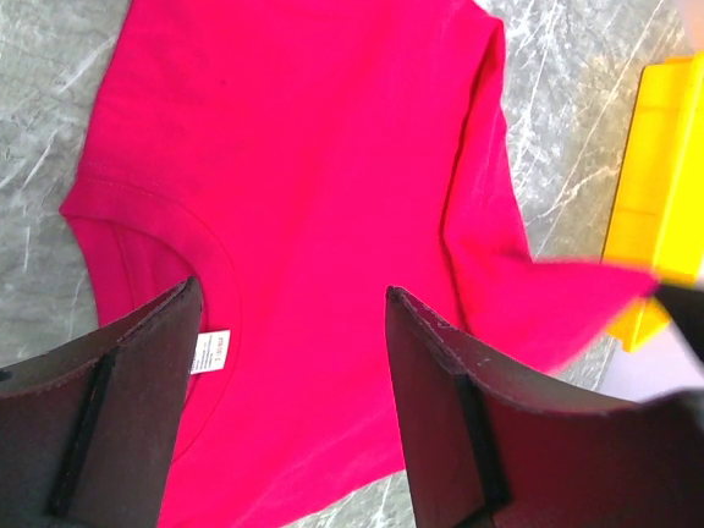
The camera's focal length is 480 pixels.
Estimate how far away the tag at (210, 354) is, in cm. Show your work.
Real size ≈ 2.5 cm
Edge pixels: (207, 372), (215, 331)
Size in pixels = √((215 - 207)² + (372 - 331)²) = 42 px
Distance from the camera = focal length · real size / size in pixels = 480 · 2.5 / 42 = 28.6 cm
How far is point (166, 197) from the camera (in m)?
0.238
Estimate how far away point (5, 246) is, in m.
0.203
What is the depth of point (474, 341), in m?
0.100
